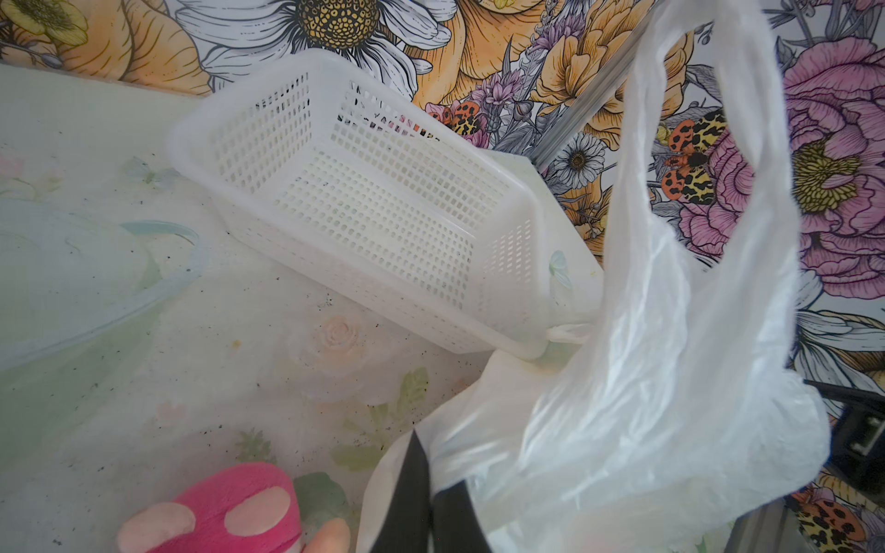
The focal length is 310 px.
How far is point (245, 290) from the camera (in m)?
0.30
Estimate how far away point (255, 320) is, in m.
0.29
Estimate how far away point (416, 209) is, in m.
0.47
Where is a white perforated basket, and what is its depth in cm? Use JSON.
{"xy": [342, 181], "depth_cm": 42.3}
